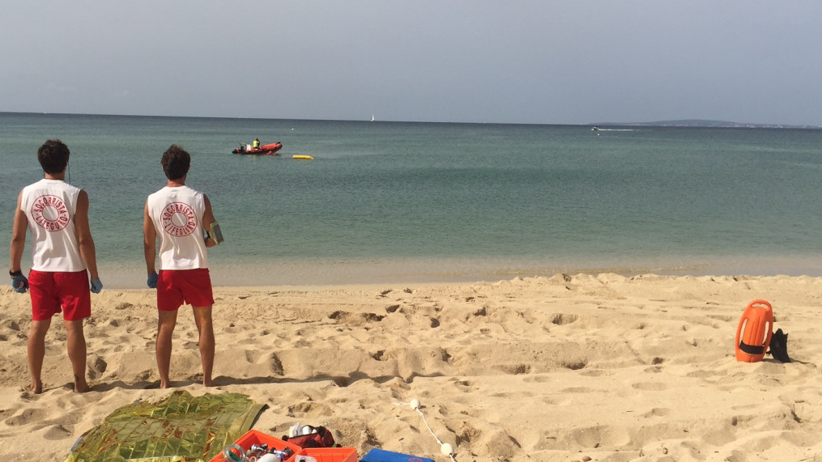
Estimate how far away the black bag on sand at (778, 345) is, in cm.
554.3
